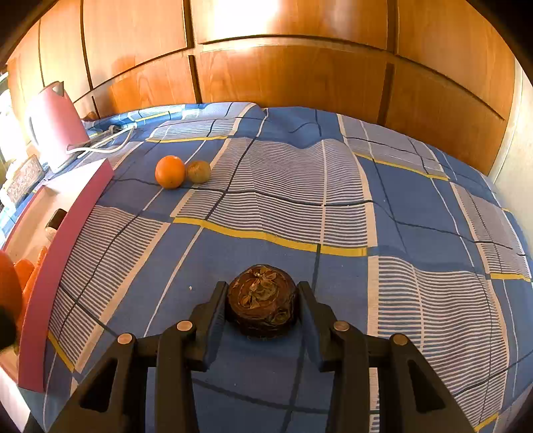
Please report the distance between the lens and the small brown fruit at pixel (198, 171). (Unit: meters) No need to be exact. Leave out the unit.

0.19

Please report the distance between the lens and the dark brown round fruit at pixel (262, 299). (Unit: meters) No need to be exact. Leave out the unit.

0.10

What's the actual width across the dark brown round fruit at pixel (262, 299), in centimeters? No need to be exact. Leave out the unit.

4

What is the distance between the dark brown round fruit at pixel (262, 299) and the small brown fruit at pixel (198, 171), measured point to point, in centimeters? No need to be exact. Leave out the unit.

15

